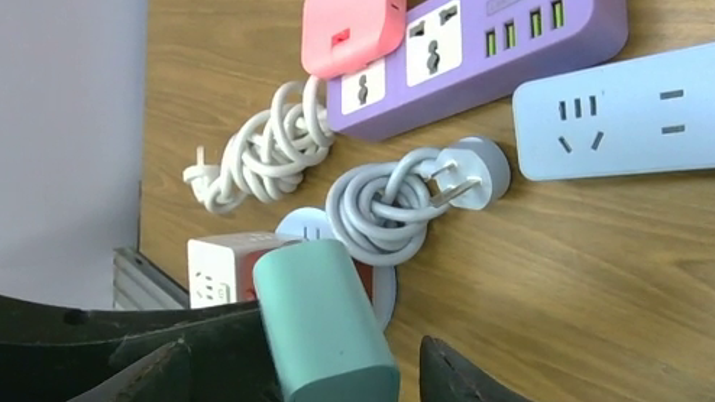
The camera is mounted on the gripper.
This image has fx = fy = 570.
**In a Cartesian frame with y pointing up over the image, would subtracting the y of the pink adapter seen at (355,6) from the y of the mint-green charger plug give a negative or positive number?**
negative

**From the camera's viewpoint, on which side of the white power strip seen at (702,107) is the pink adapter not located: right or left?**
right

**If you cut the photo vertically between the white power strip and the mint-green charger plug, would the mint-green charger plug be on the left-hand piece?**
yes

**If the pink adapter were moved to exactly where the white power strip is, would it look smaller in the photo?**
no

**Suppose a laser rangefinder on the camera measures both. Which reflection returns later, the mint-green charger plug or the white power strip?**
the white power strip

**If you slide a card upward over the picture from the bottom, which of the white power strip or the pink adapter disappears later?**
the pink adapter

